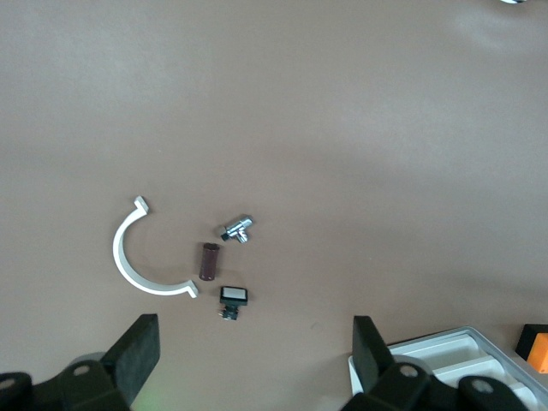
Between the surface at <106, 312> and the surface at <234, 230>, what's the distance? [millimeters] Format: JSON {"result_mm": 286}
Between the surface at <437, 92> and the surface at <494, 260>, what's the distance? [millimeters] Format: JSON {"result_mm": 370}
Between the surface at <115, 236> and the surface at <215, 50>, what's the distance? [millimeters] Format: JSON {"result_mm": 346}
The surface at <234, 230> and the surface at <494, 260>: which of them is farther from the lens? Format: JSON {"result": "surface at <494, 260>"}
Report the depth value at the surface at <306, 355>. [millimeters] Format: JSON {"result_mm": 688}
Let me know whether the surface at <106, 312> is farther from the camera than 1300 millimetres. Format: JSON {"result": false}
